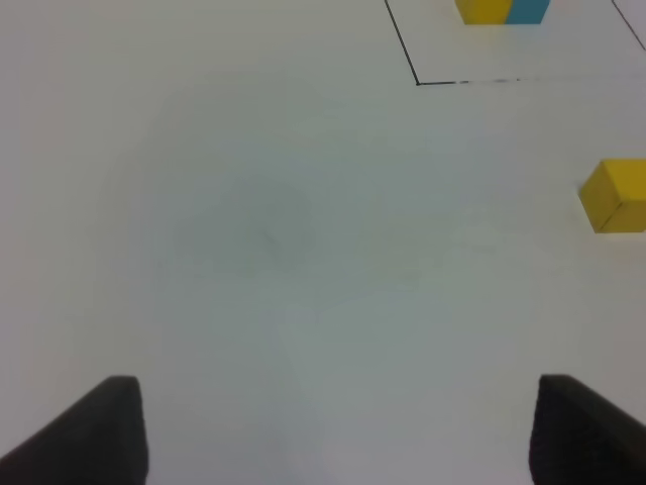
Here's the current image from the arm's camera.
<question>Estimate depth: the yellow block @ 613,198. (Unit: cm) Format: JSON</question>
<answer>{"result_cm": 42.9}</answer>
